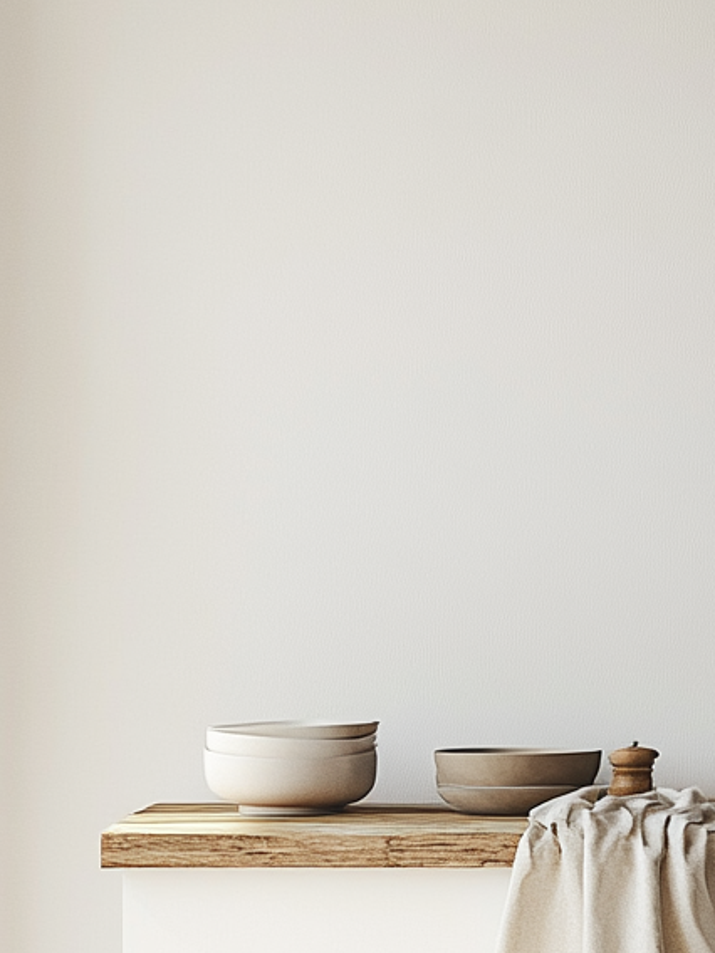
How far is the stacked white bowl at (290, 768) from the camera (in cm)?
293.9
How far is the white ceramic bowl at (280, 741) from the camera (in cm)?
293.0
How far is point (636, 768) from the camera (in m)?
2.943
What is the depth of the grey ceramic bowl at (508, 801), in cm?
291.8
